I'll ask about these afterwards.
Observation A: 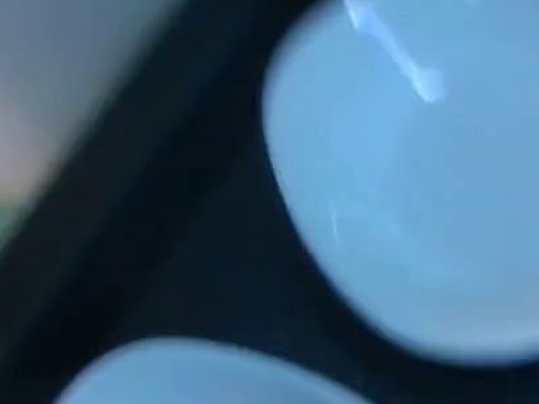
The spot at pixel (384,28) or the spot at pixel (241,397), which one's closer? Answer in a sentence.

The spot at pixel (241,397) is closer to the camera.

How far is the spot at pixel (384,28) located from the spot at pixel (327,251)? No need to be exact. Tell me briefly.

About 7 centimeters, straight-line.

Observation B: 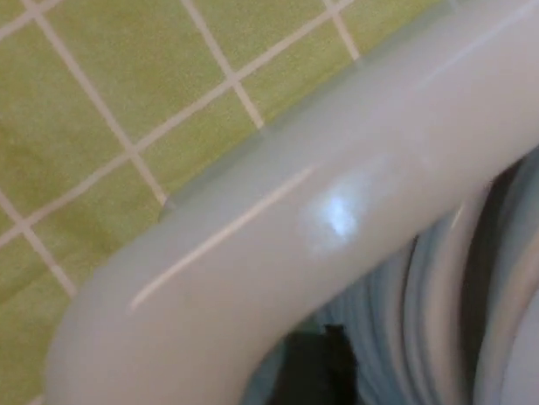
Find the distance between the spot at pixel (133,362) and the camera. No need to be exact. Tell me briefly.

Depth: 10 centimeters.

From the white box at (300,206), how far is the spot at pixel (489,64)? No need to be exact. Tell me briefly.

About 3 centimeters, straight-line.

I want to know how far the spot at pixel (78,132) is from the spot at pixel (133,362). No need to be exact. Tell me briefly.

Roughly 14 centimeters.

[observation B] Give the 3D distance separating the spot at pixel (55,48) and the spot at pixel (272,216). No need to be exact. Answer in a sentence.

I'd say 14 centimeters.

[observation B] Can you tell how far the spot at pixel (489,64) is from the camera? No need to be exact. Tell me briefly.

11 centimeters or so.

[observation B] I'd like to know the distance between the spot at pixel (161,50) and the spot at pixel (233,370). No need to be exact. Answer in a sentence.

They're about 14 centimeters apart.

